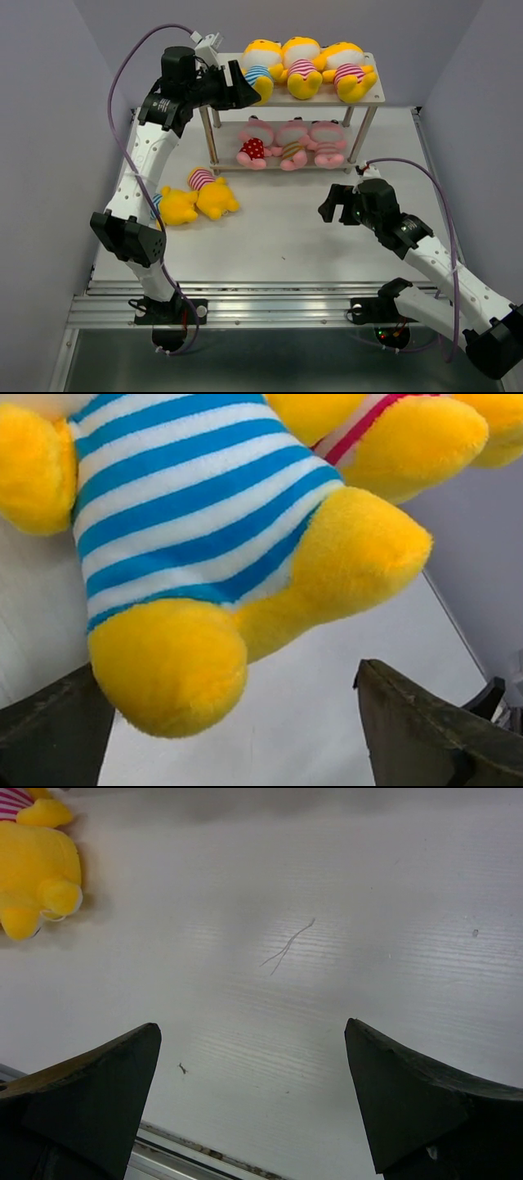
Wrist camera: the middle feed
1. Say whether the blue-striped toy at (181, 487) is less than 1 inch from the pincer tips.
no
